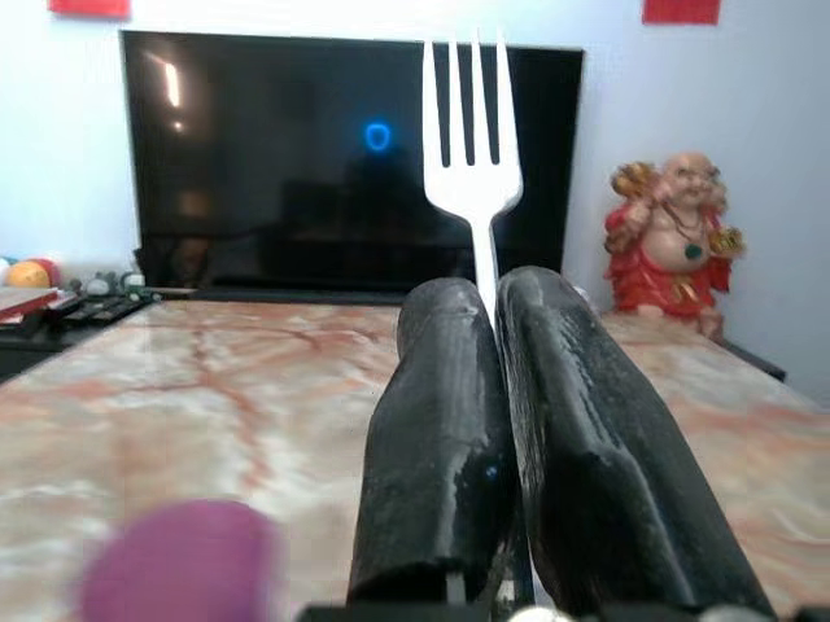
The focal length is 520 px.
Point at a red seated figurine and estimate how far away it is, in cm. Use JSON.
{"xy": [667, 240], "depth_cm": 120.8}
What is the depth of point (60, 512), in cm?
35.2
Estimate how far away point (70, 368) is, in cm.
59.2
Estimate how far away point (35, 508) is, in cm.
35.6
